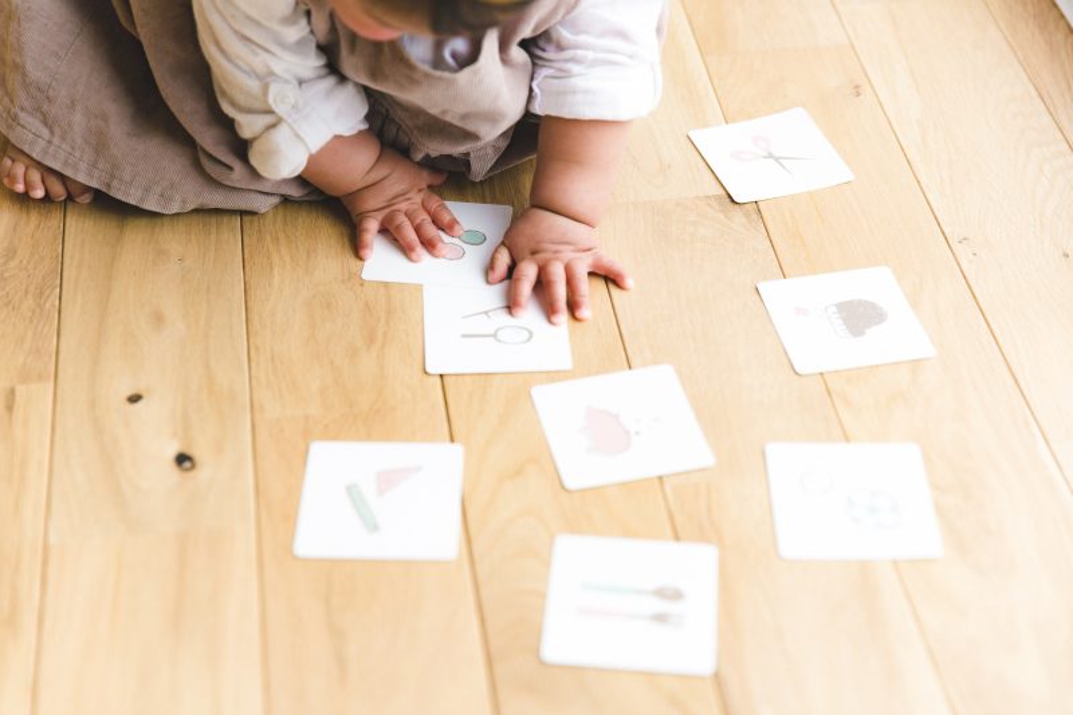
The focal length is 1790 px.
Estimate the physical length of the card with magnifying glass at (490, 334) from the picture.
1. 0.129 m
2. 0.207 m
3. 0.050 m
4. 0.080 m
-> 4. 0.080 m
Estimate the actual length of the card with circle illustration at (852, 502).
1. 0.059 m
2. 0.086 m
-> 2. 0.086 m
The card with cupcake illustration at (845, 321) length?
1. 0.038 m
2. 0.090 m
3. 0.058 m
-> 2. 0.090 m
